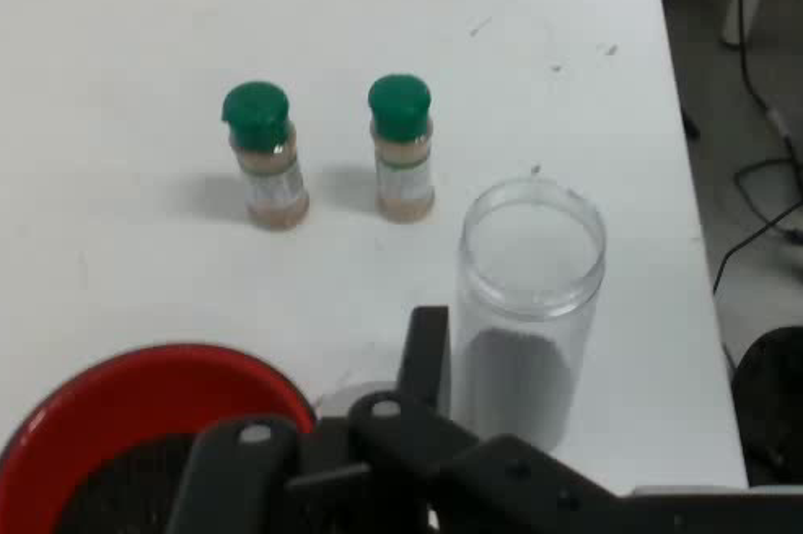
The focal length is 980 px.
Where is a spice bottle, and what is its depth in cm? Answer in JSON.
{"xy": [253, 106], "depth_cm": 54.7}
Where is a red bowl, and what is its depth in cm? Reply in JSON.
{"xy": [149, 394], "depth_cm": 50.8}
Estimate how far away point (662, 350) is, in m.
0.584
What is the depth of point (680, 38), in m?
1.530
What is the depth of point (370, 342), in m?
0.578
